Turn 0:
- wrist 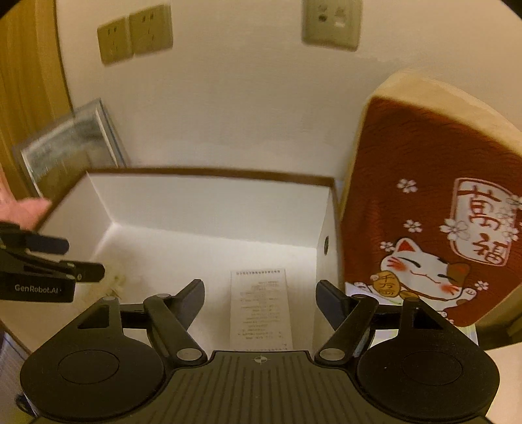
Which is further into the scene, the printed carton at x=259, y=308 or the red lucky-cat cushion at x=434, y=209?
The printed carton sits farther back.

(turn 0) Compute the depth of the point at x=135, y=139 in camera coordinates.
The point at x=135, y=139 sits about 45.2 cm away.

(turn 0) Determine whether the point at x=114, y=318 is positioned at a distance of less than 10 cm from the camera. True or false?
True

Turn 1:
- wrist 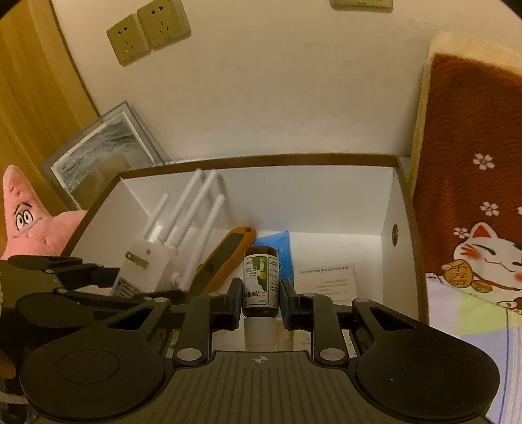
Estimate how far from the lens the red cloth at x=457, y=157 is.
It's about 12.3 cm away.

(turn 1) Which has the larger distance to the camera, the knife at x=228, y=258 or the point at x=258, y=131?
That's the point at x=258, y=131.

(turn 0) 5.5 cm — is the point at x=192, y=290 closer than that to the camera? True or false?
False

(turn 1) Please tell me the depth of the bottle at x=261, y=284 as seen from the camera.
Estimated at 13.0 cm.

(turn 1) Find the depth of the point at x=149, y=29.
Depth: 27.6 cm.

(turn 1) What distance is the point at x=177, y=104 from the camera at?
That's 39.4 cm.

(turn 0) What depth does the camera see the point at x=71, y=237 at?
Somewhere near 27.1 cm.

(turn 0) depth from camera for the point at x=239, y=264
Its depth is about 31.1 cm.

